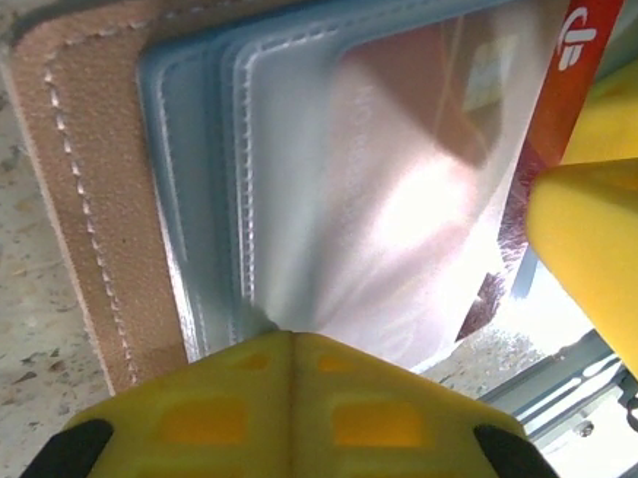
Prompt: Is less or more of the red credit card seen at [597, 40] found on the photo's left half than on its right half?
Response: less

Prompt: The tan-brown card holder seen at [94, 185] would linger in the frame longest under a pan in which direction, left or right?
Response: left

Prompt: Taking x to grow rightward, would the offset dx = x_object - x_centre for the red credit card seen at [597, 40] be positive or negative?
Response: positive

